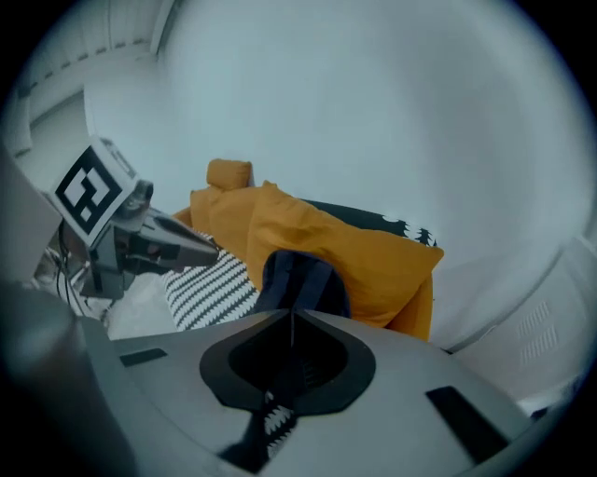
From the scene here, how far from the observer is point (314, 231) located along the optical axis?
0.333 m

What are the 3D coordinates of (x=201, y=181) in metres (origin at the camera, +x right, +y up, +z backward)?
(-0.850, 0.507, -1.059)

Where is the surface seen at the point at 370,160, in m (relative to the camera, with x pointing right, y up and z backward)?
(0.205, 0.215, -0.336)

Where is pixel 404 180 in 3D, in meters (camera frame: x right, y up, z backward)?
(0.283, 0.153, -0.303)

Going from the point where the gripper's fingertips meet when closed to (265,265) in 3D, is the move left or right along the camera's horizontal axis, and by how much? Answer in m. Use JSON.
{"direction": "left", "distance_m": 0.078}

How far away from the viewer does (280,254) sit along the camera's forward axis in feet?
1.052

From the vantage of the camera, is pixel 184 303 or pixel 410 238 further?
pixel 184 303

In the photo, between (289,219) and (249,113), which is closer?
(289,219)

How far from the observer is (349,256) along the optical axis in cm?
28.3

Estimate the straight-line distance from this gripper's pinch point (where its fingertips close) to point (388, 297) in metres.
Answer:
0.246

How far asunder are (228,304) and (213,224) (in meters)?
0.455

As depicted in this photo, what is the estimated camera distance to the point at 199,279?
59.3 centimetres

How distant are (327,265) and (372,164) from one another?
306 mm

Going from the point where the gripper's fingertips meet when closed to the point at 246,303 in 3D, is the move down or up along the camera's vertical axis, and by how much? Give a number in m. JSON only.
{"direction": "down", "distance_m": 0.188}

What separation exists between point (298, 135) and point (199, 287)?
0.751m

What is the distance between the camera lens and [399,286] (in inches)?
9.24

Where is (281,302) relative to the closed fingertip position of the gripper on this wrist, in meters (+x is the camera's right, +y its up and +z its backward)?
(-0.028, -0.090, -0.189)

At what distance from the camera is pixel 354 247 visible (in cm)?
28.6

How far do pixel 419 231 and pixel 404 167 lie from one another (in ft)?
0.566

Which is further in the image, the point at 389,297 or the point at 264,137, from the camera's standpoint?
the point at 264,137

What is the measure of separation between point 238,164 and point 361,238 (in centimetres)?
66.7

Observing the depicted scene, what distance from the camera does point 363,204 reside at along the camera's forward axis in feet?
1.354

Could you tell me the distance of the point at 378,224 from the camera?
14.24 inches

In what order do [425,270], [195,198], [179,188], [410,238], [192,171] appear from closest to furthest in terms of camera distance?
1. [425,270]
2. [410,238]
3. [195,198]
4. [192,171]
5. [179,188]

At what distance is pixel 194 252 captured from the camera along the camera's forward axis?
141 mm

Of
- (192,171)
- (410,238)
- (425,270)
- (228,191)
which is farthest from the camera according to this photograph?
(192,171)

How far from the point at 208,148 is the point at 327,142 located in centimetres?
93.7
